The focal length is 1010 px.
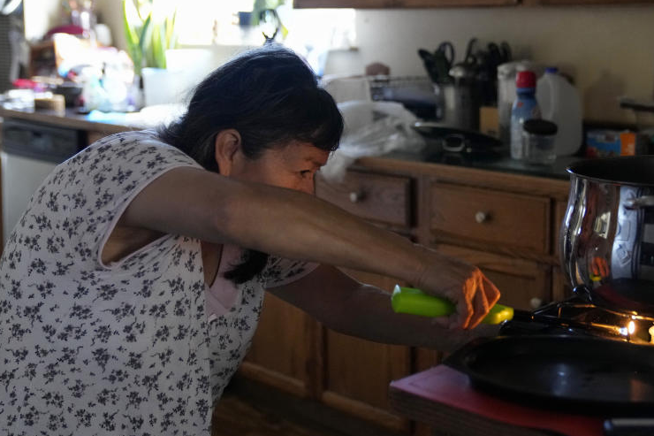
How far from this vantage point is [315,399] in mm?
3171

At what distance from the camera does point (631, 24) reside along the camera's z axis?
2.88 meters

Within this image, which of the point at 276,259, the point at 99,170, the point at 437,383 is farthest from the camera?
the point at 276,259

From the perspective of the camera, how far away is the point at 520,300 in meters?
2.54

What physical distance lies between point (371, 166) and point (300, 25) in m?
1.29

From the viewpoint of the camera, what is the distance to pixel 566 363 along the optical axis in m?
1.12

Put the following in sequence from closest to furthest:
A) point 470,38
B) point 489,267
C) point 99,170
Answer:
point 99,170
point 489,267
point 470,38

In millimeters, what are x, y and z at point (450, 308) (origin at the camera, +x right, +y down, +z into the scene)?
(140, 102, 1141)

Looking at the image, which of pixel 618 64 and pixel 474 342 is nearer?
pixel 474 342

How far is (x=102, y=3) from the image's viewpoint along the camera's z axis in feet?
16.1

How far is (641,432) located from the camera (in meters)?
0.90

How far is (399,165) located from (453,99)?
499 mm

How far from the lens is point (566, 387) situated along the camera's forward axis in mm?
1039

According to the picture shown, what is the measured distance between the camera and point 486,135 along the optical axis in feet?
9.29

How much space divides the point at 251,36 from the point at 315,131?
8.72 feet

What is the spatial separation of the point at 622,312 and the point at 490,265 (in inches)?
53.6

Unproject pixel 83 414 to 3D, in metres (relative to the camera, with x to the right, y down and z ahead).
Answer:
(-0.33, 0.26, 1.37)

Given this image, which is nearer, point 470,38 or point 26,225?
point 26,225

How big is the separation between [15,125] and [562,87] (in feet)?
7.68

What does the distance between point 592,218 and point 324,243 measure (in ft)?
1.09

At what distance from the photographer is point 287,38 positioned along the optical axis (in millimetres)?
3864

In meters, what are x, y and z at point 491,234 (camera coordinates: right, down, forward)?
(0.42, 0.04, 2.56)

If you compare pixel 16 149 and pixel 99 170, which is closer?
pixel 99 170
